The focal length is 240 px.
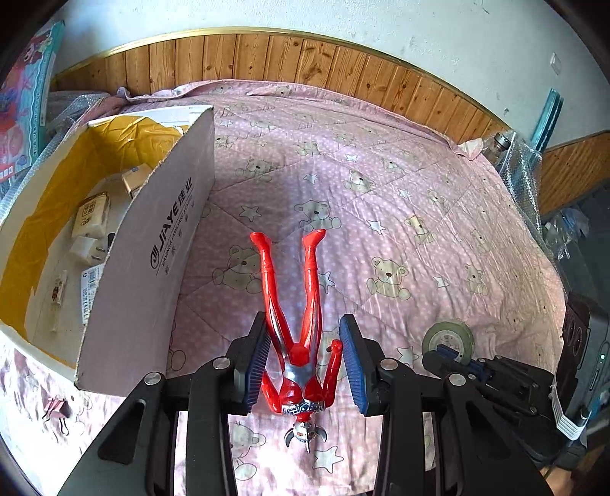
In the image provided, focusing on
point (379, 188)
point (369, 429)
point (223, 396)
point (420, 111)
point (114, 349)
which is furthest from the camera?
point (420, 111)

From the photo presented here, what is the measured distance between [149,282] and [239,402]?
128mm

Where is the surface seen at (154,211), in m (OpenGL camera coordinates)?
(-0.111, 0.035, -0.146)

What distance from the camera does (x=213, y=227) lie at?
0.897ft

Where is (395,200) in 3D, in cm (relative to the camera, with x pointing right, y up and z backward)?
(15.8, 10.1, -37.9)

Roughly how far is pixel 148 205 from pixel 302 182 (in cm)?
25.6

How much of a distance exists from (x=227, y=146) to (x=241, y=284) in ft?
0.943

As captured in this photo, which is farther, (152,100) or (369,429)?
(152,100)

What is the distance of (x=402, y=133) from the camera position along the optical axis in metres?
0.613

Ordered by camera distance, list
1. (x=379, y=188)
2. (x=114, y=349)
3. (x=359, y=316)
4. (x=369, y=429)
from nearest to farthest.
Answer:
(x=114, y=349) → (x=369, y=429) → (x=359, y=316) → (x=379, y=188)

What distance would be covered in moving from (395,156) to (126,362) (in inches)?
22.98

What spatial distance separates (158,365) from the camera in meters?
0.152

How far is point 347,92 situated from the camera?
22.28 inches

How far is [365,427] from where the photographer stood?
171 mm

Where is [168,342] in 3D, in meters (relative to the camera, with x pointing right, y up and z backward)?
(-0.127, -0.078, -0.182)

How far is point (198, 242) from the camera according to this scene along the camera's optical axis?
25.6cm

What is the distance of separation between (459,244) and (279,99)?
1.904 feet

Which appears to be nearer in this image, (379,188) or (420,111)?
(379,188)

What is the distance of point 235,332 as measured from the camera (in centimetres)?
20.7

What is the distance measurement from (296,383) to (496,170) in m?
0.950

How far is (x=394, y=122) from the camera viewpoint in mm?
618

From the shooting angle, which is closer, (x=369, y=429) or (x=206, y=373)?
(x=206, y=373)

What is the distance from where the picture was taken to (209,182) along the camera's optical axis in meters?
0.291
